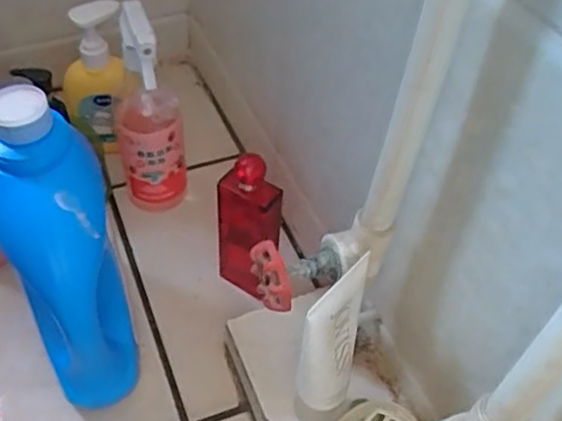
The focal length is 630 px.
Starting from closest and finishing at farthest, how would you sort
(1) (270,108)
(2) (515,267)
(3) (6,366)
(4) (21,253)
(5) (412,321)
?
(2) (515,267)
(4) (21,253)
(5) (412,321)
(3) (6,366)
(1) (270,108)

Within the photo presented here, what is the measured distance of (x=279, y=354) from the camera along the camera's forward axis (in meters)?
0.54

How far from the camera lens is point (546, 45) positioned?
0.903 feet

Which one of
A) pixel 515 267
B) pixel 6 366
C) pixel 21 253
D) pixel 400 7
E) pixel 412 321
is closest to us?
pixel 515 267

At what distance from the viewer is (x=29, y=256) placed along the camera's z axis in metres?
0.42

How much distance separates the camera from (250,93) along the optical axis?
0.69 meters

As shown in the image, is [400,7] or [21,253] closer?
[400,7]

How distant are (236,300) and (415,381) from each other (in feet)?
0.65

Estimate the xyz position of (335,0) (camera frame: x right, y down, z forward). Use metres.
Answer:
(0.037, -0.147, 0.450)

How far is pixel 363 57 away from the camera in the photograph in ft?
1.45

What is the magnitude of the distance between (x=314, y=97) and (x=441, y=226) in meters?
0.20

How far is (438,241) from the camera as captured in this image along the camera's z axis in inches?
15.75

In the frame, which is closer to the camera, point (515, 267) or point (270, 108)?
point (515, 267)

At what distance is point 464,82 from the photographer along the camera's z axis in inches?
13.16

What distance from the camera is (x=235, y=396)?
553 mm

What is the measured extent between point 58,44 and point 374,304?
19.88 inches

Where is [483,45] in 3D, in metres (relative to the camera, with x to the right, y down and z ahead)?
(0.098, -0.080, 0.315)

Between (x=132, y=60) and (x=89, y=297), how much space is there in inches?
8.81

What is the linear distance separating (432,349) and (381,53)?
0.21 meters

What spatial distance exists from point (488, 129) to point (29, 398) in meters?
0.44

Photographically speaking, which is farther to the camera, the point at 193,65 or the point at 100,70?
the point at 193,65

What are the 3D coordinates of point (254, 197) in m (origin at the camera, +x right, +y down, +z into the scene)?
(-0.023, -0.011, 0.527)

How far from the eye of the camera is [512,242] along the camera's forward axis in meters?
0.33
